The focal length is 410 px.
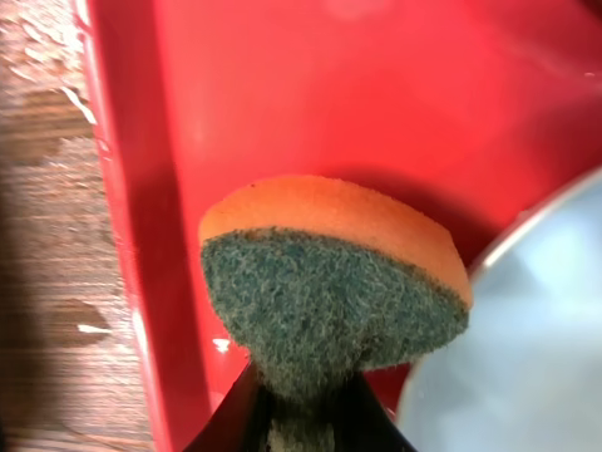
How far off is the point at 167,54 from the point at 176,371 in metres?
0.095

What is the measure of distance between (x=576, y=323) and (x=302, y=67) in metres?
0.104

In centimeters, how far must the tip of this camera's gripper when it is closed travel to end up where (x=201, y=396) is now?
6.1

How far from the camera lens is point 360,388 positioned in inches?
2.83

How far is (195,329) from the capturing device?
5.26 inches

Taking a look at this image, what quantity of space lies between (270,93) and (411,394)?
9.4 cm

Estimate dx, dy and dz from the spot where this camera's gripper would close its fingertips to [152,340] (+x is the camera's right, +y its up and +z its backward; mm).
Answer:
(-45, 0, -27)

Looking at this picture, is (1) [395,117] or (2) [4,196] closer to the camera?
(1) [395,117]

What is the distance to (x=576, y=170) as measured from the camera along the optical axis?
0.103 m

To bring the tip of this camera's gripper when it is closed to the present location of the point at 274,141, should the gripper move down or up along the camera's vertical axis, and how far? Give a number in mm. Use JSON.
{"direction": "up", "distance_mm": 57}

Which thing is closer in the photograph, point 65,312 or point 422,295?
point 422,295

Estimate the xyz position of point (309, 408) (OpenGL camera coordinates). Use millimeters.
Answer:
(2, -36, -80)

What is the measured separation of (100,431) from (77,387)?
0.80 inches

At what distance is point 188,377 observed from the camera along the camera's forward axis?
0.441 ft

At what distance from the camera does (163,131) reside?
4.53 inches

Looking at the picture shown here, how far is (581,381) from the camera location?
0.385ft

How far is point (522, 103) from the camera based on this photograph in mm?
101

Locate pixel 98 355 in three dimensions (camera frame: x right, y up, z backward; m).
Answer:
(-0.073, -0.047, -0.146)

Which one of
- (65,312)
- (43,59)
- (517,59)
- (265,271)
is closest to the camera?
(265,271)

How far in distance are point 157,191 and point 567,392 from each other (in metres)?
0.134

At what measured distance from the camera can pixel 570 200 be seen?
0.338ft

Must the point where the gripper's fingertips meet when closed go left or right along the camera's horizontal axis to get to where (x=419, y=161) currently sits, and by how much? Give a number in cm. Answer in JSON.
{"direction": "right", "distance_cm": 3.2}

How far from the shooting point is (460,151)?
0.106 metres

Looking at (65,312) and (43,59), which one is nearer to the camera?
(43,59)

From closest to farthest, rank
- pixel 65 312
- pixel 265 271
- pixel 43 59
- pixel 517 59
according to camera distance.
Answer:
pixel 265 271 < pixel 517 59 < pixel 43 59 < pixel 65 312

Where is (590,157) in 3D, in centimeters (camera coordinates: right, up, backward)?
(7.3, 1.7, -10.2)
